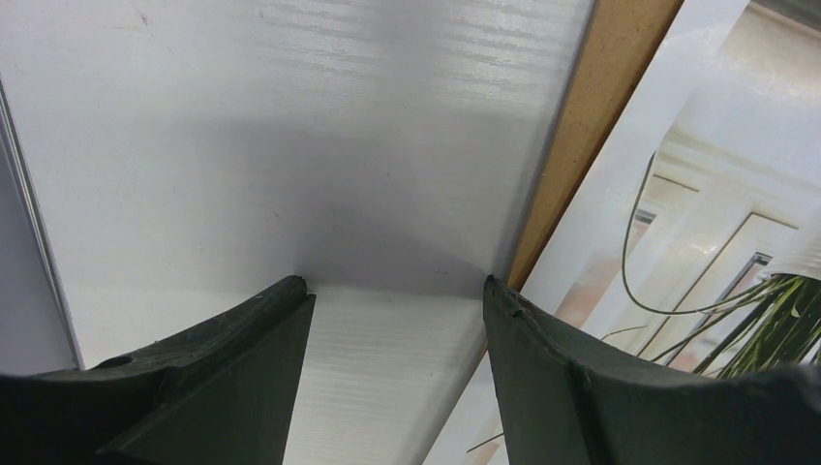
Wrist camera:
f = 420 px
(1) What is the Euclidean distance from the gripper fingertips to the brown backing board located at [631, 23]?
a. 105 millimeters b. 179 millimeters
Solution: a
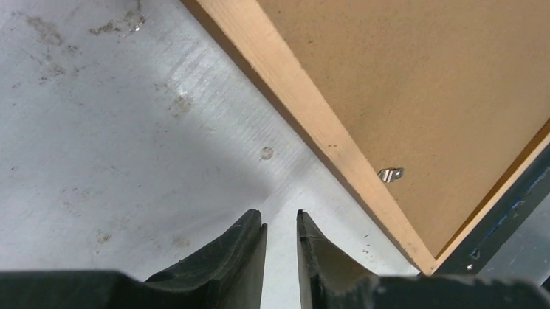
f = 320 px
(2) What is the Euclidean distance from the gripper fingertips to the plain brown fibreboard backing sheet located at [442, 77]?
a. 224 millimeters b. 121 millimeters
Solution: b
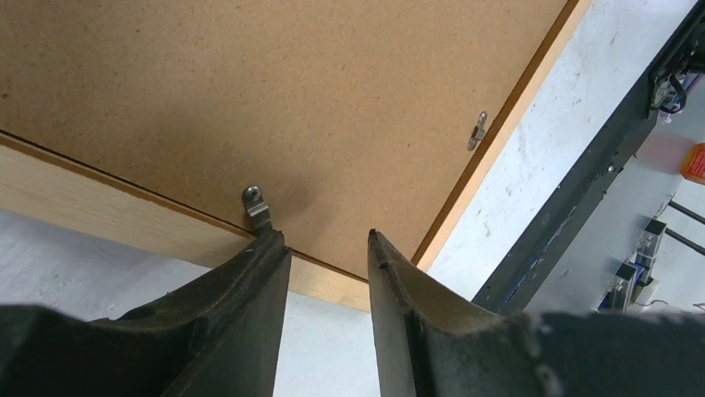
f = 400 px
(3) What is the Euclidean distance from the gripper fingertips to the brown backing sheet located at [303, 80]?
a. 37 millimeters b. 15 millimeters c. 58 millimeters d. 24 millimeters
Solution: c
